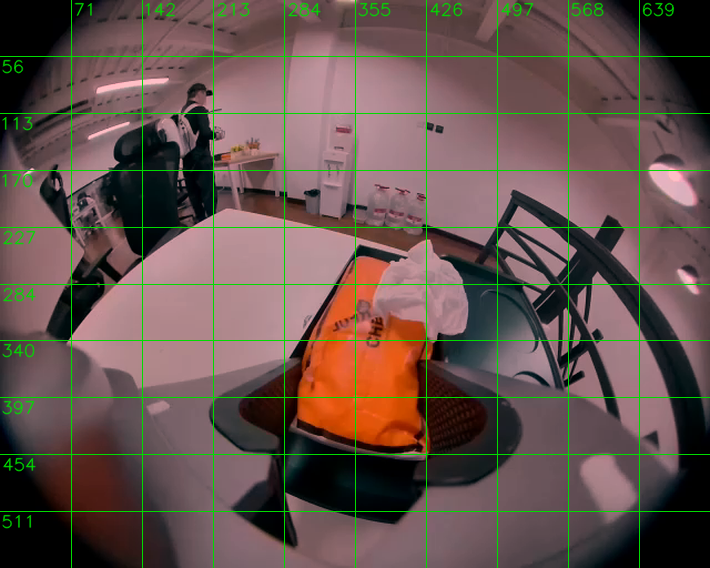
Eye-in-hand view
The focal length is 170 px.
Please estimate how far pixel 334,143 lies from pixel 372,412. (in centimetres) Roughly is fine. ~240 cm
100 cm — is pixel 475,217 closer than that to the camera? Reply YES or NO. NO
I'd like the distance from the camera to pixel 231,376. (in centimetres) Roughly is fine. ~7 cm
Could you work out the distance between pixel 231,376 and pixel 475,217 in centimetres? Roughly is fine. ~277 cm
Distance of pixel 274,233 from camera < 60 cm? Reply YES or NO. YES
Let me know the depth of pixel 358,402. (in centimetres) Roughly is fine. ~9 cm
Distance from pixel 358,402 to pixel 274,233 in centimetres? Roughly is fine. ~34 cm
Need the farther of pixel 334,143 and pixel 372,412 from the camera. Pixel 334,143
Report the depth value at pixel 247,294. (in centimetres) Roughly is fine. ~21 cm
